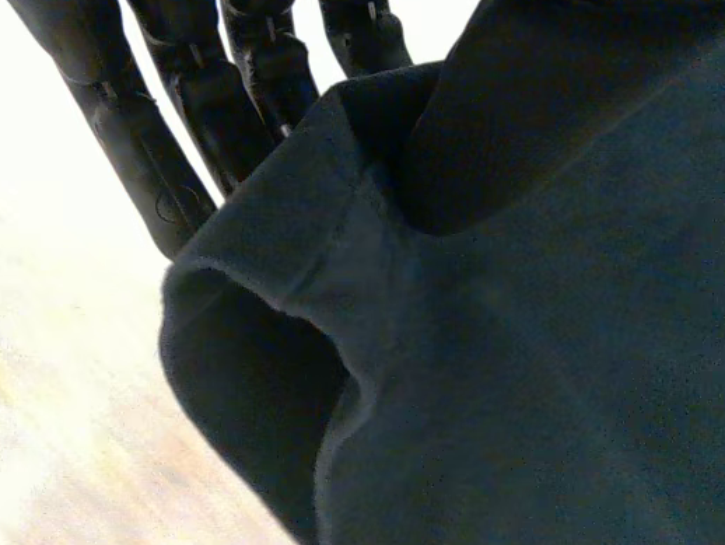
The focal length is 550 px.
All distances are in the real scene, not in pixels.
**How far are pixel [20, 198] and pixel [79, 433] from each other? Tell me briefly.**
About 267 millimeters apart.

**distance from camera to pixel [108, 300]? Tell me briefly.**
546 millimeters from the camera.

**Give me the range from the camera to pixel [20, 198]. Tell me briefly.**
Approximately 576 millimeters.

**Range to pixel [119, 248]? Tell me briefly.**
Close to 565 millimeters.

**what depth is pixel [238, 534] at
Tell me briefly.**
It's 485 millimeters away.

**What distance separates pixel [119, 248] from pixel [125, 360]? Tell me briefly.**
About 120 millimeters apart.

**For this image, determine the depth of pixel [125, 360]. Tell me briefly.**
527 millimeters.

